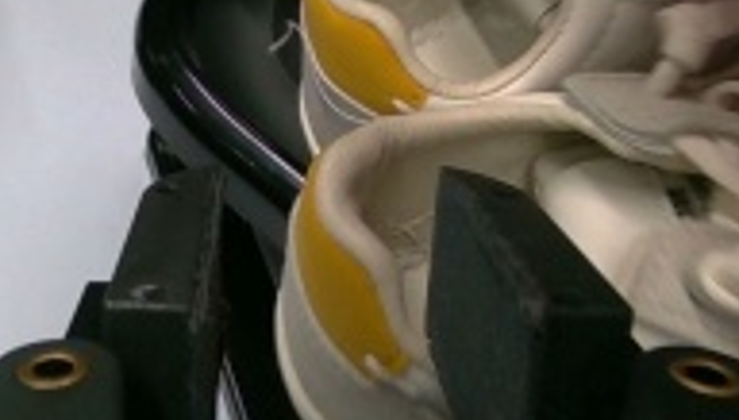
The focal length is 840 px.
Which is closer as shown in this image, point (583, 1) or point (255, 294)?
point (583, 1)

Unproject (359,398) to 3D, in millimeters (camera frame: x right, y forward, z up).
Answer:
(-2, 147, -32)

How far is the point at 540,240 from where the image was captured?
80 mm

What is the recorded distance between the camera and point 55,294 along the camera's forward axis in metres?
0.299

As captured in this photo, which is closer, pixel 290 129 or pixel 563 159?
pixel 563 159

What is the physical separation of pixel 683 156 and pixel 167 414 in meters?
0.109

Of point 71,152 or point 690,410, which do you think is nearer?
point 690,410

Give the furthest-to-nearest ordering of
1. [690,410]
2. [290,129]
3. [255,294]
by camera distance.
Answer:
1. [255,294]
2. [290,129]
3. [690,410]

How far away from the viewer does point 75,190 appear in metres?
0.325

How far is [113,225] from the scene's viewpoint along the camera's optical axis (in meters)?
0.321

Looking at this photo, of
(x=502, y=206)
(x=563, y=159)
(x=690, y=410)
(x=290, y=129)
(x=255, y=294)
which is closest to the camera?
(x=690, y=410)

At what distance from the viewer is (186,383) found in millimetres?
76

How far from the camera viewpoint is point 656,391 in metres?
0.067

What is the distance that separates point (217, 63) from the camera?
0.802 ft

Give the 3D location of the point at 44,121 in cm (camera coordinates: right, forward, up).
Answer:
(-13.8, 34.0, 3.8)

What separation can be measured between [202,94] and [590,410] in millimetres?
179

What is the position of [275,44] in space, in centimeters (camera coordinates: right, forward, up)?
(-2.9, 25.5, 5.1)

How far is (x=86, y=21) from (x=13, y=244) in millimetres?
124

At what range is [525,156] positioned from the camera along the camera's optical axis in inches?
6.61

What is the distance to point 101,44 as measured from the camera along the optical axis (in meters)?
0.370

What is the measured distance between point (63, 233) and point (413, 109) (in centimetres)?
19.6

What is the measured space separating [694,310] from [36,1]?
1.110ft
